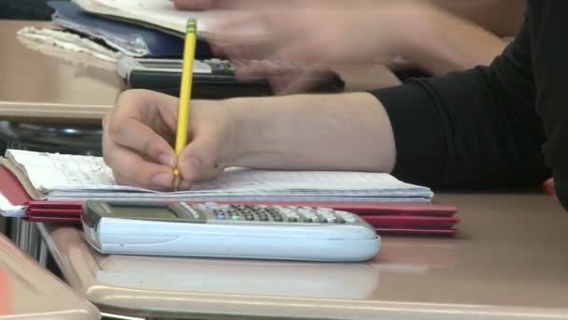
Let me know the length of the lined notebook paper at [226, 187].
approx. 297 mm

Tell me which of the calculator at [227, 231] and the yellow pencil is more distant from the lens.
the yellow pencil

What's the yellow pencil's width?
approx. 8 mm

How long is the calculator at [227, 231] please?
approx. 178 mm

